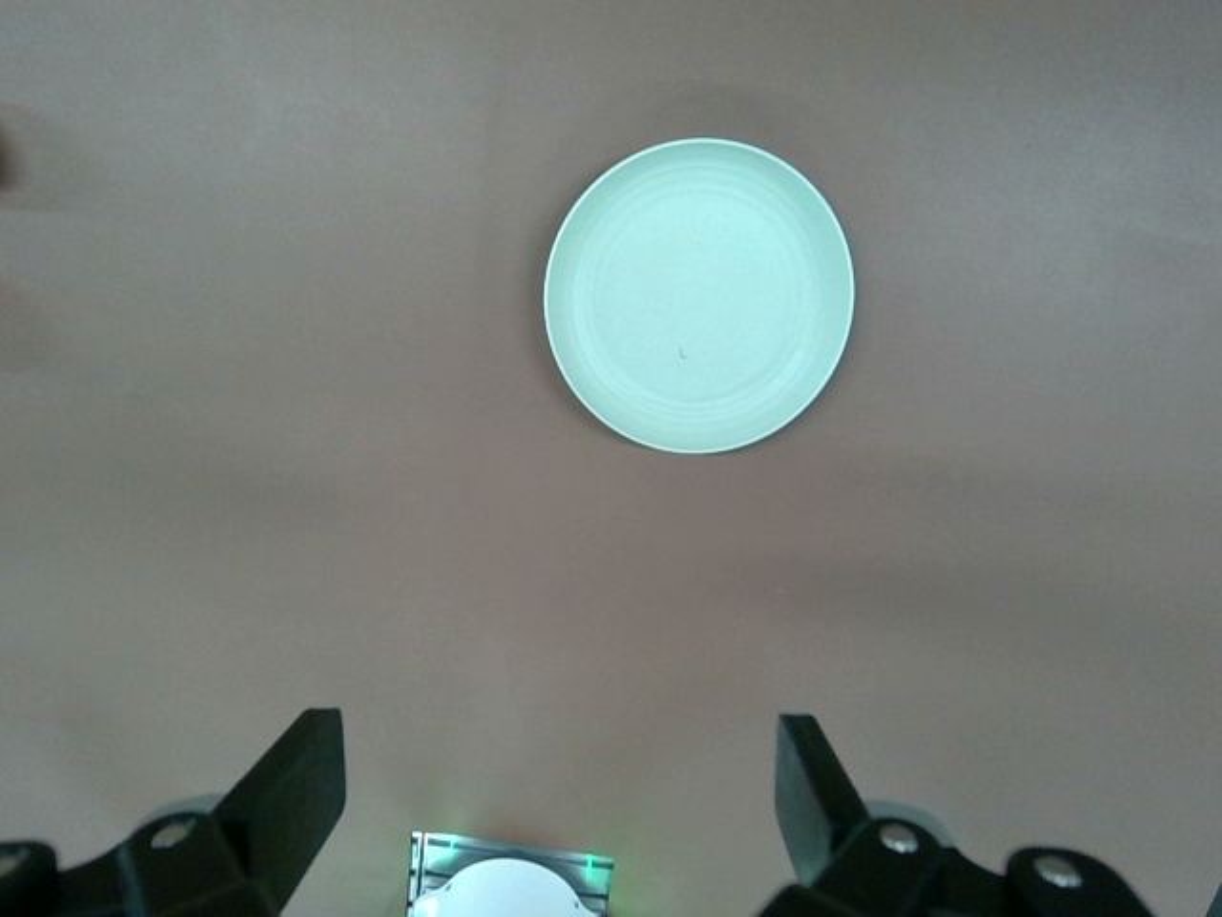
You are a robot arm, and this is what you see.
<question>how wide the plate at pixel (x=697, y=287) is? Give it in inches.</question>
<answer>8.9 in</answer>
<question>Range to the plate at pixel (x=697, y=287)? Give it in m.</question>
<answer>0.555 m</answer>
